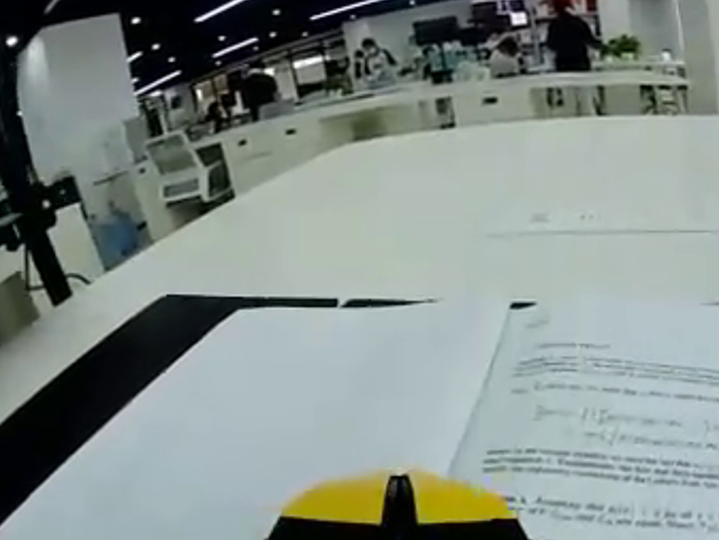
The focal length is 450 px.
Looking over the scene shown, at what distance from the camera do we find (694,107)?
2.05 metres

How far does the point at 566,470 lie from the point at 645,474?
2.5 cm

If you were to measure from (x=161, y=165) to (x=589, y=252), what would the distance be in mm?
3340

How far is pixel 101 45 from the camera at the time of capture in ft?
12.50

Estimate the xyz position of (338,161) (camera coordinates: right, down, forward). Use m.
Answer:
(-0.040, -0.196, 0.797)

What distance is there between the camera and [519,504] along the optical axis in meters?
0.11

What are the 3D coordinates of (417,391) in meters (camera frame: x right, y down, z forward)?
(0.022, 0.047, 0.170)

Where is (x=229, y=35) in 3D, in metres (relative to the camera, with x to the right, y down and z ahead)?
(-1.801, -3.177, 5.353)

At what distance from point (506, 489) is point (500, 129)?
768mm

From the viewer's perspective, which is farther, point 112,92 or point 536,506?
point 112,92

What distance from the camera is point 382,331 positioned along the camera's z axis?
0.728 ft

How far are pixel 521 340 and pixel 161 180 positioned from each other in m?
3.36

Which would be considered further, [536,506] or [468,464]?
[468,464]

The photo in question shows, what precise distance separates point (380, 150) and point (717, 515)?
0.79 m

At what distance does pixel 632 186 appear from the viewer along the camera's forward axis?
0.36m

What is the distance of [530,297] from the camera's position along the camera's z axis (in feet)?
0.75

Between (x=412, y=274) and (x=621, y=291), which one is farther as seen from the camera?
(x=412, y=274)

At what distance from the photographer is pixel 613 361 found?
14.9 cm

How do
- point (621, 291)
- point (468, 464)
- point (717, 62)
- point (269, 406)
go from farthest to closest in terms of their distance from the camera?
point (717, 62) > point (621, 291) > point (269, 406) > point (468, 464)

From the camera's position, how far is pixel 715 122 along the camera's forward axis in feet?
1.90

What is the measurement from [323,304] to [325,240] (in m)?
0.12

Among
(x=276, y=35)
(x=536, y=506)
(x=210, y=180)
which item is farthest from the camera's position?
(x=276, y=35)

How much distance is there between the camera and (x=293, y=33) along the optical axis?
540.0 cm
